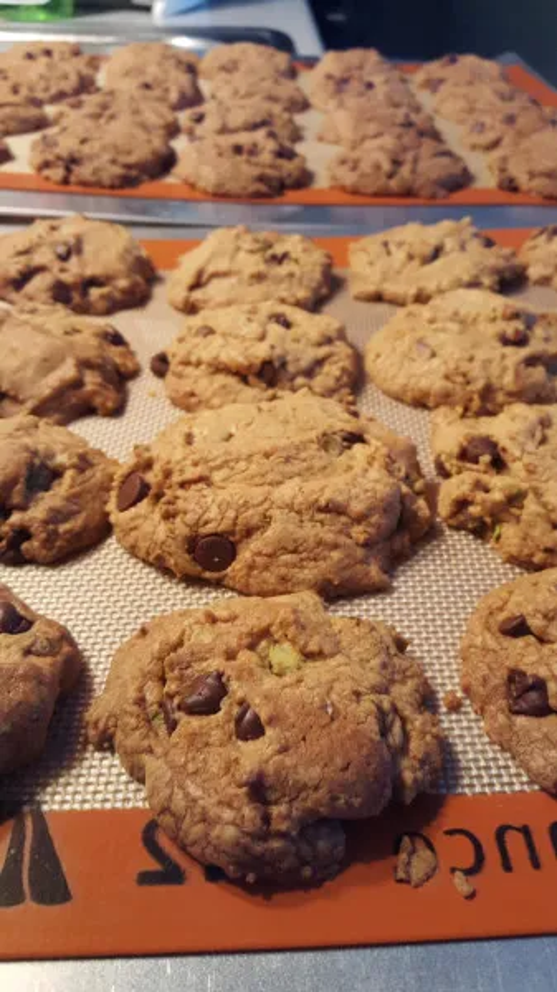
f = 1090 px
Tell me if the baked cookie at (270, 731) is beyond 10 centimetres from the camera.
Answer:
yep
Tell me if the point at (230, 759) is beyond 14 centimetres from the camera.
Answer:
yep
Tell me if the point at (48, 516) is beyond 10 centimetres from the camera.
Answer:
yep
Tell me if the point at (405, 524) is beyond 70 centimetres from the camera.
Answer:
nope
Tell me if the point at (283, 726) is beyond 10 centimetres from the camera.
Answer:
yep
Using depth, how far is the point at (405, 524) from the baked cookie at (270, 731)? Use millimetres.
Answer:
80 millimetres
